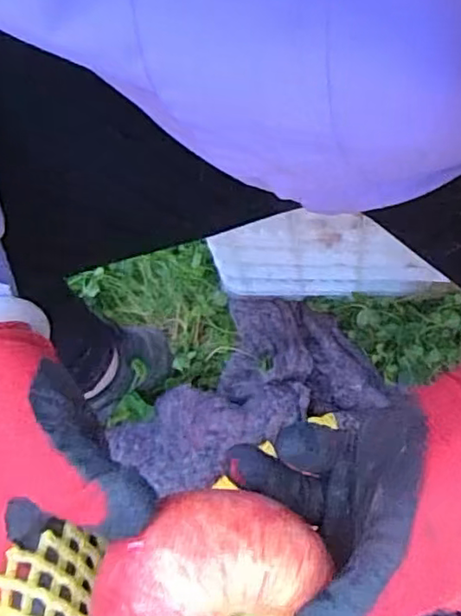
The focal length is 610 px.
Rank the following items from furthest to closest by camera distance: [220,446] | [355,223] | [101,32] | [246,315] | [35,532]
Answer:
[246,315] → [220,446] → [355,223] → [35,532] → [101,32]

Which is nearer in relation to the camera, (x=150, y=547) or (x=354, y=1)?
(x=354, y=1)

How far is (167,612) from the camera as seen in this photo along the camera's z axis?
20.3cm

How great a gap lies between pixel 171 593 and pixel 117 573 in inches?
0.91

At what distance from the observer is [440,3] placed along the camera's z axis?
0.16m

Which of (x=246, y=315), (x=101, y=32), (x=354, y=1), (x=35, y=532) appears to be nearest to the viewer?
(x=354, y=1)

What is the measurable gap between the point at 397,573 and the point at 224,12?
0.619 feet

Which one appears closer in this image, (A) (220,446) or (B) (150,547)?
(B) (150,547)

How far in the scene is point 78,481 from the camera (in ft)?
0.75

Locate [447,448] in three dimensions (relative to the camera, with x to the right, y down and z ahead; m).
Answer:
(0.082, 0.053, 0.217)

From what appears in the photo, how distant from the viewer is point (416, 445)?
0.751ft

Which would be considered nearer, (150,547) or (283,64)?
(283,64)

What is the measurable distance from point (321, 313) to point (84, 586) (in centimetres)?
61.9

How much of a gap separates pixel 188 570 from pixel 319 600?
0.05 m

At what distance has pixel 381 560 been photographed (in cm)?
20.3

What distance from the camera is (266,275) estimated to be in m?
0.81

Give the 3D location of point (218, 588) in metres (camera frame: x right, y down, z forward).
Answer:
(-0.003, 0.095, 0.206)

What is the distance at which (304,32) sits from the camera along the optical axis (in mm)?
184

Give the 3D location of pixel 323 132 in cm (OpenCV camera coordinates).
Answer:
(3.3, -6.1, 21.1)

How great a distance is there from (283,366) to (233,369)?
7.1 centimetres

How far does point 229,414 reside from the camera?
0.73m

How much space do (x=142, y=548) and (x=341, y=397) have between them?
59.3cm

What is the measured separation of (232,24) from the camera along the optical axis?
0.618 feet
